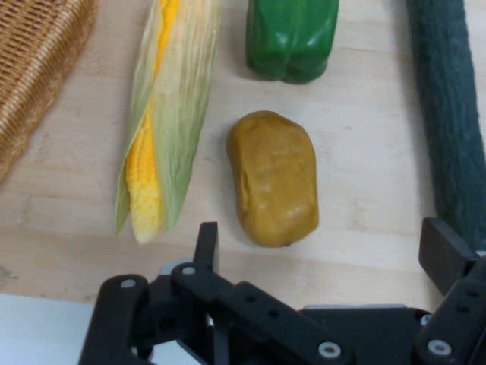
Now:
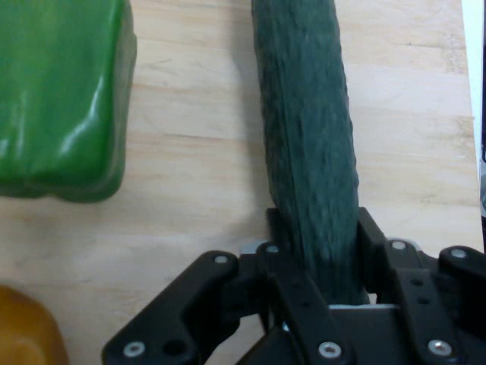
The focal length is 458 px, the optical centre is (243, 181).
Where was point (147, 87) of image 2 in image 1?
hidden
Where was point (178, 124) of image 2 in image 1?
[350, 42]
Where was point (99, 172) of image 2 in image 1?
[326, 54]
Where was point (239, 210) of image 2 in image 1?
[387, 92]
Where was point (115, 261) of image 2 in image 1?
[316, 116]
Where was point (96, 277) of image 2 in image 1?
[307, 124]
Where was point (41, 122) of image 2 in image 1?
[304, 25]
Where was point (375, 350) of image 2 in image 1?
on the gripper
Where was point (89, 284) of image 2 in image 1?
[303, 127]
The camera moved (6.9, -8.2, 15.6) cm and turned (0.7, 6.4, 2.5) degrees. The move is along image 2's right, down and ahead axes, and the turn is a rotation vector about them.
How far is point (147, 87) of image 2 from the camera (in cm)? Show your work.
Match in image 1: hidden, so can't triangulate
Depth ≈ 22.5 cm
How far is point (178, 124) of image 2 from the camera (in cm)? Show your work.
Match in image 1: (350, 42)
Lens distortion: small
Corrected for the turn = (350, 42) rotated by (-0.7, -6.4, -2.5) degrees = (291, 47)
Parallax in x = 291 − 178 = 113 px
Pixels from centre = 291 − 243 = 48 px
Depth = (focal length × move right − pixels from centre × move ahead) ÷ parallax = (458 × 6.9 − 48 × 15.6) ÷ 113 = (3160.2 − 748.8) ÷ 113 = 2411.4 ÷ 113 = 21.3 cm
